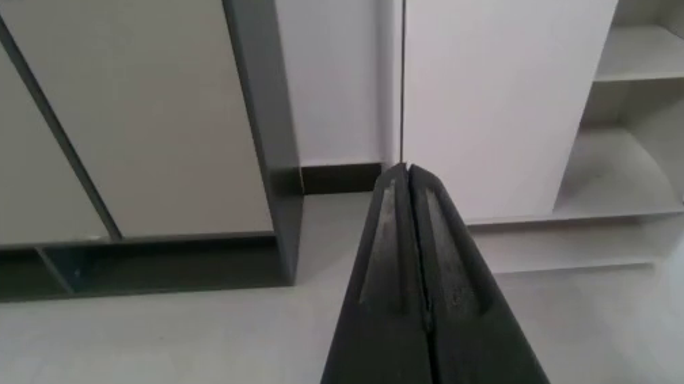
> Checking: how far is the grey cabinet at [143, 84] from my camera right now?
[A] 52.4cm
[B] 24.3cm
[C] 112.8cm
A
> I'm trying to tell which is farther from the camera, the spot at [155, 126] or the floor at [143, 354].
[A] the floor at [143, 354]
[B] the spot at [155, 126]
A
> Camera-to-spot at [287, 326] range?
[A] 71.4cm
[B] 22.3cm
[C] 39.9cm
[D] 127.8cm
A
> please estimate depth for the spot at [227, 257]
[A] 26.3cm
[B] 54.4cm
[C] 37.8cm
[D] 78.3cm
D
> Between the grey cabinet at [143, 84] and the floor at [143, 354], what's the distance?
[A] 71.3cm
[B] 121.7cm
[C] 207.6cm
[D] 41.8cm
D
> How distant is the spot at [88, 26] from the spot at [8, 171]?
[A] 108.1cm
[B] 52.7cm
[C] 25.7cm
C
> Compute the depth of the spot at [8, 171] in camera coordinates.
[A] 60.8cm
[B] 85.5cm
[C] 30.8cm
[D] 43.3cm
A
